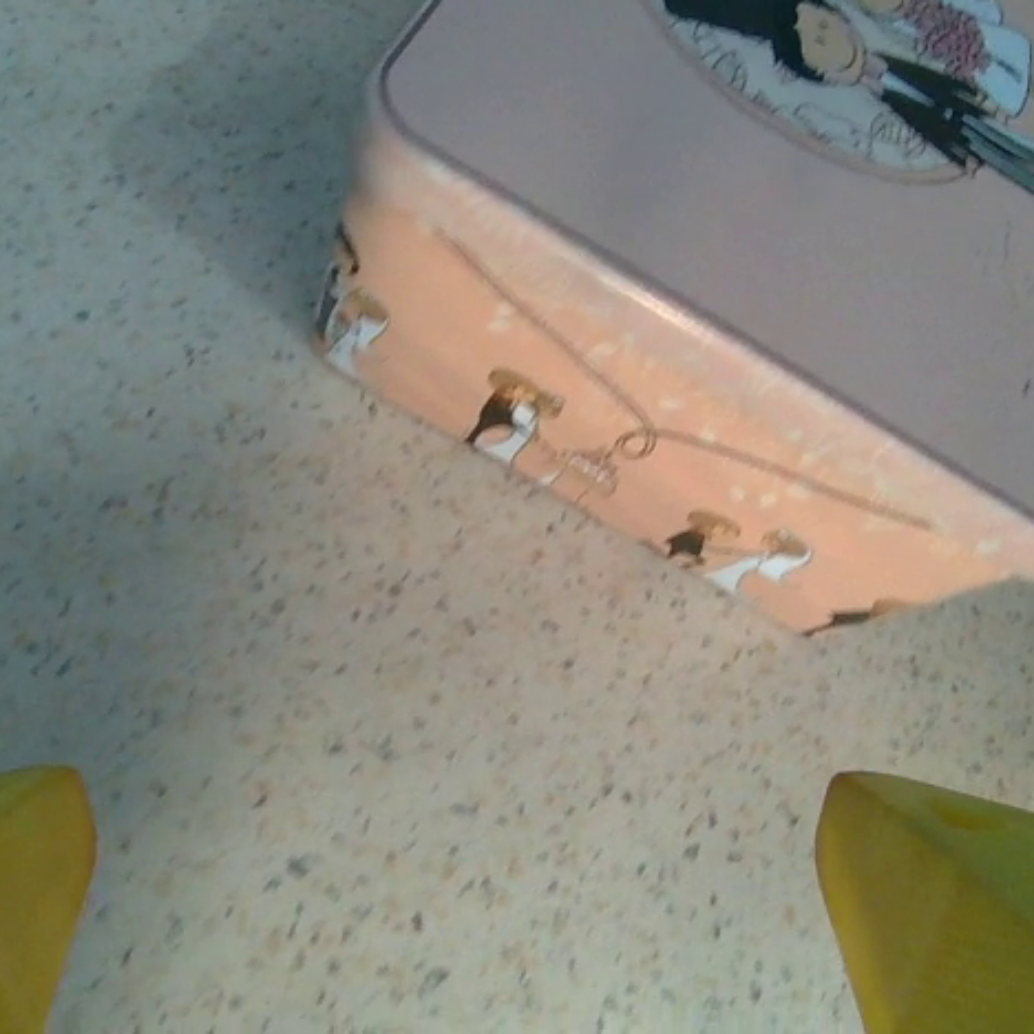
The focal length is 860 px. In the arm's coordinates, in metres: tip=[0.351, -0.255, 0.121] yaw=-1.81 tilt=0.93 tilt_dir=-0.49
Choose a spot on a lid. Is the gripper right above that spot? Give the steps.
Lid: pixel (796, 195)
Spot straight below the gripper: (298, 846)
Error right in the picture ≈ 0.081 m
Error up in the picture ≈ 0.127 m
Picture right, in the arm's axes = (cos(yaw), sin(yaw)) = (cos(-1.81), sin(-1.81)) = (-0.237, -0.972)
Picture up, in the arm's axes = (-sin(yaw), cos(yaw)) = (0.972, -0.237)
Move = error right · picture right + error up · picture up = 0.081 · (-0.237, -0.972) + 0.127 · (0.972, -0.237) = (0.104, -0.109) m
New position = tip + move = (0.351, -0.255) + (0.104, -0.109) = (0.455, -0.364) m
Length of the move = √(0.104² + (-0.109)²) = 0.151 m
Lined up (within 0.02 m)? 0.151 ≥ 0.02, so no
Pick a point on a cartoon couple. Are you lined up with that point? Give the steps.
Cartoon couple: pixel (973, 82)
Spot straight below the gripper: (298, 846)
Error right in the picture ≈ 0.142 m
Error up in the picture ≈ 0.180 m
Picture right, in the arm's axes = (cos(yaw), sin(yaw)) = (cos(-1.81), sin(-1.81)) = (-0.237, -0.972)
Picture up, in the arm's axes = (-sin(yaw), cos(yaw)) = (0.972, -0.237)
Move = error right · picture right + error up · picture up = 0.142 · (-0.237, -0.972) + 0.180 · (0.972, -0.237) = (0.141, -0.181) m
New position = tip + move = (0.351, -0.255) + (0.141, -0.181) = (0.492, -0.436) m
Length of the move = √(0.141² + (-0.181)²) = 0.229 m
Lined up (within 0.02 m)? 0.229 ≥ 0.02, so no
